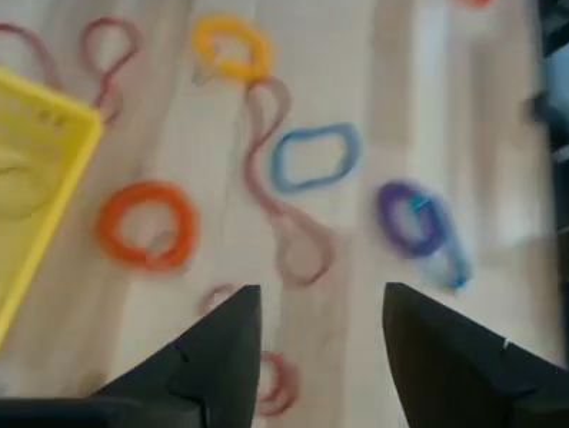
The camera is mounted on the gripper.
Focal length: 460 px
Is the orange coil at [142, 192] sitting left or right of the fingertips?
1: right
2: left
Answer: 2
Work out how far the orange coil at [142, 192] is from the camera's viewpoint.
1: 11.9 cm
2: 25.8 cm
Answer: 2
